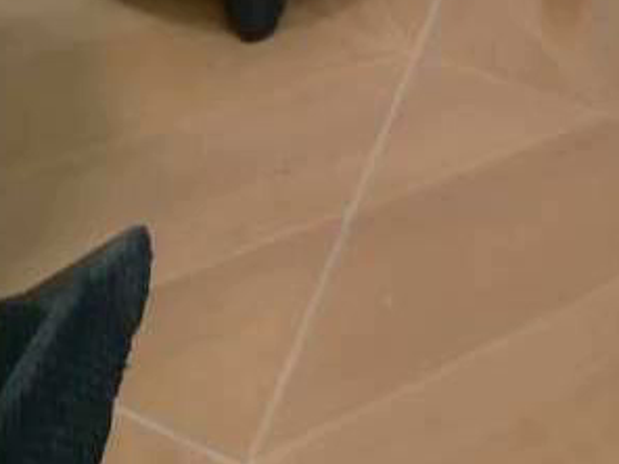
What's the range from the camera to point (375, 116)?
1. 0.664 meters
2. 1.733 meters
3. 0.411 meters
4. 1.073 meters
1.
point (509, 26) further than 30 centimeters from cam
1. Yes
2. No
1.
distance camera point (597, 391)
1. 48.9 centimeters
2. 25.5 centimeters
1.
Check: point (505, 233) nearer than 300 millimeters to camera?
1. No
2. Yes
1.
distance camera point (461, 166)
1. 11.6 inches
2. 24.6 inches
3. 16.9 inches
2.
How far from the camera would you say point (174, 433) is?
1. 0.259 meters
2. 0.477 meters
2.
